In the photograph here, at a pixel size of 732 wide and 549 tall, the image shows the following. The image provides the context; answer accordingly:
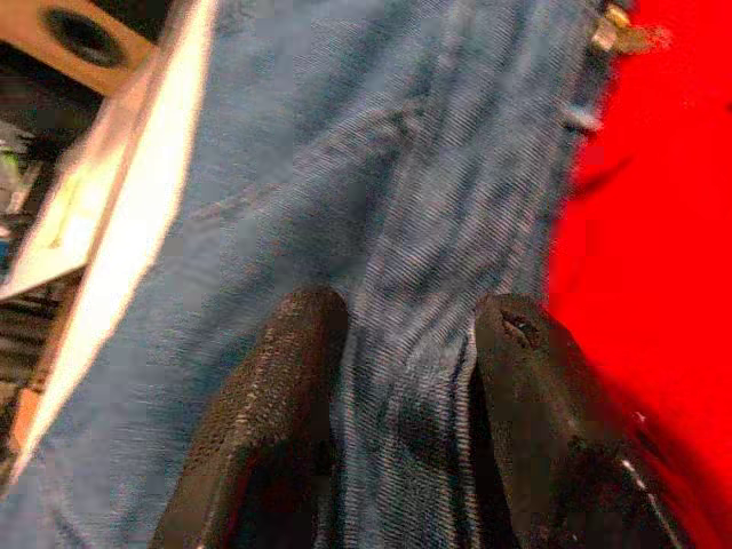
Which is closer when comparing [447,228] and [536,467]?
[536,467]

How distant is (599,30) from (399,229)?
0.075m

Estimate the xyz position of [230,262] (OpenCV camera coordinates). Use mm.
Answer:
(-37, -4, 124)

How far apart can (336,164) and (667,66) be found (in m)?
0.082

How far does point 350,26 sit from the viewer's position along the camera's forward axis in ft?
0.445

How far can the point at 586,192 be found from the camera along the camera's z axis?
109 millimetres

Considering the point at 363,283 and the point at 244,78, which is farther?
the point at 244,78

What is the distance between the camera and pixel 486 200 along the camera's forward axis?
108 millimetres

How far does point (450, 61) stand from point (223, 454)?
0.107 meters

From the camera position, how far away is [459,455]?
0.289ft

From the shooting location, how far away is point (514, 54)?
0.380 ft

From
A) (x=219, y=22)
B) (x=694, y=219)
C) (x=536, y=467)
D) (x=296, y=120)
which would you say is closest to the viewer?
(x=536, y=467)

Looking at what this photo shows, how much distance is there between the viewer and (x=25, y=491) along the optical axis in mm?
170

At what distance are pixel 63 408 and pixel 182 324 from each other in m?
0.082

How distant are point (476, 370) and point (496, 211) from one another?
0.124ft

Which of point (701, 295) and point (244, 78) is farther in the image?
point (244, 78)

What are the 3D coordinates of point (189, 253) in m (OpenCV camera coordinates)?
(-0.054, -0.008, 0.142)

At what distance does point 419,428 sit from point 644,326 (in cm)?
4.8

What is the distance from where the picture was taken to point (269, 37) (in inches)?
6.30

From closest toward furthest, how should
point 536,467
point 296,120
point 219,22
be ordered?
point 536,467 < point 296,120 < point 219,22

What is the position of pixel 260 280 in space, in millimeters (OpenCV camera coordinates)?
(-28, 1, 121)

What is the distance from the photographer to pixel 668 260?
0.301ft

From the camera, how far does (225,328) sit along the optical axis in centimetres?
12.0
